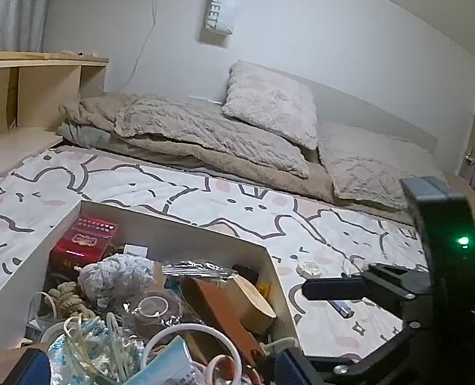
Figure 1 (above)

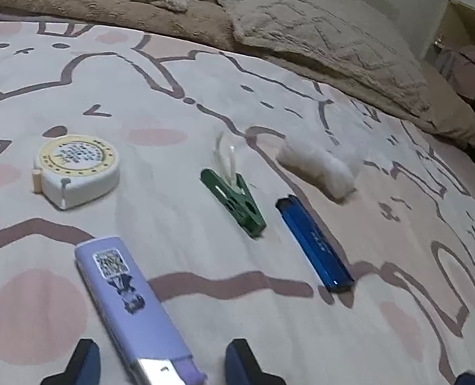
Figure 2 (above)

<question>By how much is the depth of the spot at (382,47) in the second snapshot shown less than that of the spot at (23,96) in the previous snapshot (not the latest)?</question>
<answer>19 cm</answer>
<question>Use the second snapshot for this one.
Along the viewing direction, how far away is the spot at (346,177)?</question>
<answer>About 29 cm</answer>
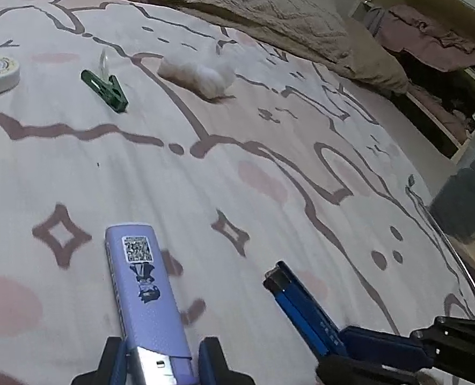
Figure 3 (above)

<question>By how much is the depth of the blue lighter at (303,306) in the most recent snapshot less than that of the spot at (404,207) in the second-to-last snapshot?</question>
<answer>19 cm</answer>
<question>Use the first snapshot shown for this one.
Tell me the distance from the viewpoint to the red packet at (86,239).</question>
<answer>About 35 cm</answer>
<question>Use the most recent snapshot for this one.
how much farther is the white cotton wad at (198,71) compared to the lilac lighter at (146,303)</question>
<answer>About 21 cm</answer>
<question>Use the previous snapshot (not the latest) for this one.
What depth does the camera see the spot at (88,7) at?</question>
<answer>About 51 cm</answer>
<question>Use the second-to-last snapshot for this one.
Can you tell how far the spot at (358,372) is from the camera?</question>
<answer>About 15 cm</answer>
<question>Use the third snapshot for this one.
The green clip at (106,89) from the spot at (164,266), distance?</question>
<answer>About 17 cm</answer>
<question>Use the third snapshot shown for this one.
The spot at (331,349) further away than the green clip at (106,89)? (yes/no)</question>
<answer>No</answer>
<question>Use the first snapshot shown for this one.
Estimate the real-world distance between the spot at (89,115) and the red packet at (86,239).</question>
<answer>About 80 cm</answer>
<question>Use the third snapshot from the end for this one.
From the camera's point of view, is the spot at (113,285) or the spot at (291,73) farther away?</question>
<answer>The spot at (291,73)</answer>
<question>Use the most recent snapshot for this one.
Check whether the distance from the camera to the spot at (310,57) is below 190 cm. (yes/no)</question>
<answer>Yes</answer>
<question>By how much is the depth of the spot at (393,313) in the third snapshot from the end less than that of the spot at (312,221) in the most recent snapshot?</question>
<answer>4 cm</answer>
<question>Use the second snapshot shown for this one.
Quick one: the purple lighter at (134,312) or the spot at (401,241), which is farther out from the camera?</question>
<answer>The spot at (401,241)</answer>
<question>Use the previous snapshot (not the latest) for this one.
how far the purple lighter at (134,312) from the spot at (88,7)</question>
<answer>About 61 cm</answer>
